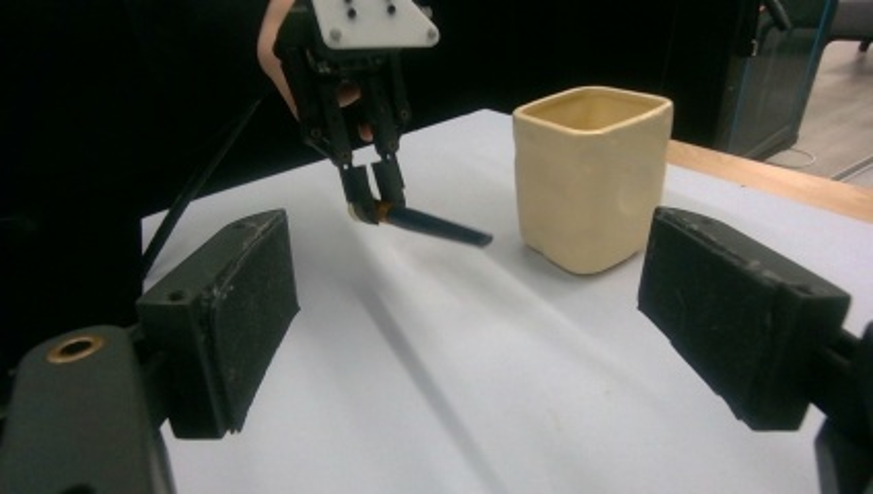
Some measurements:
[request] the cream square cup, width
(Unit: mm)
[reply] About 99 millimeters
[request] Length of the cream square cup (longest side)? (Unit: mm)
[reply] About 139 millimeters
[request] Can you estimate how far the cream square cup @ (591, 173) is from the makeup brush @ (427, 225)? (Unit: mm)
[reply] About 106 millimeters
